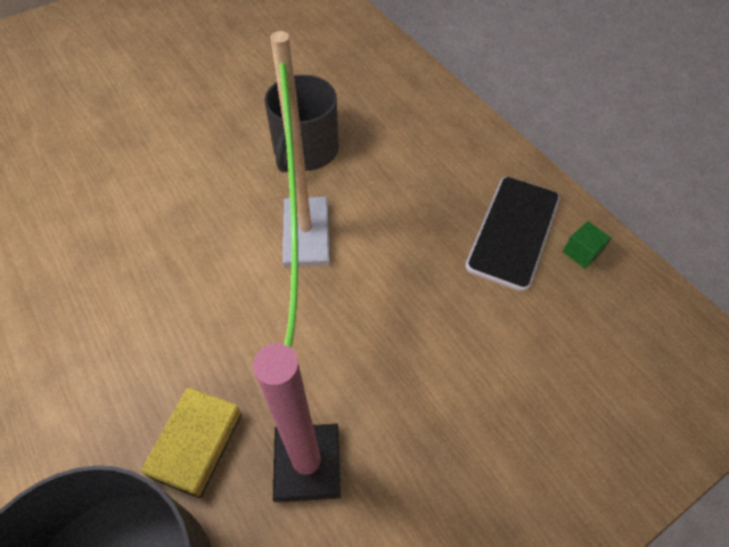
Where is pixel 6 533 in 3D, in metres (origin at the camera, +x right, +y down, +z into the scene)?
(-0.279, 0.203, 0.433)

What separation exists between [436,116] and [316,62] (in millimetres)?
213

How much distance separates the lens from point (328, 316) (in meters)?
0.616

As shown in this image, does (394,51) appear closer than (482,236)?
No

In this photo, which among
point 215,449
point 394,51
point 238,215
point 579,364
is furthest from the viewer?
point 394,51

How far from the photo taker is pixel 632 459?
1.754 ft

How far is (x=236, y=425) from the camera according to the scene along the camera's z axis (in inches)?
21.56

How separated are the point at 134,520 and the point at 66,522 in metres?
0.058

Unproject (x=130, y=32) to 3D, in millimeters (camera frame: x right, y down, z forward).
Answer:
(-374, -385, 889)

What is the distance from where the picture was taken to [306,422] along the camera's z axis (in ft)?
1.323

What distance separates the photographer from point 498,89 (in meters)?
2.022

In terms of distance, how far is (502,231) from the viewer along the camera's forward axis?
0.670 meters

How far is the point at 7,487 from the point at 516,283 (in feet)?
1.805

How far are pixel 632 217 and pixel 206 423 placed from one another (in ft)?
5.132

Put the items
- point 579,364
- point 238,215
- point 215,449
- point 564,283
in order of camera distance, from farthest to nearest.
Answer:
1. point 238,215
2. point 564,283
3. point 579,364
4. point 215,449

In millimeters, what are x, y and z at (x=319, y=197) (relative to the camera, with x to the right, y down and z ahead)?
(-56, -94, 688)

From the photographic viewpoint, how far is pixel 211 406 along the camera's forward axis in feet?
1.753

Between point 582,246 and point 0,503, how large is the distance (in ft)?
2.103

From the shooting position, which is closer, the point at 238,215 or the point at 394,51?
the point at 238,215

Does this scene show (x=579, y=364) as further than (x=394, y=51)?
No

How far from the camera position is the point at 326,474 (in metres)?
0.511

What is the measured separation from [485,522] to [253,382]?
26.1 cm

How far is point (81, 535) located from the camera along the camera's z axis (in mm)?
493
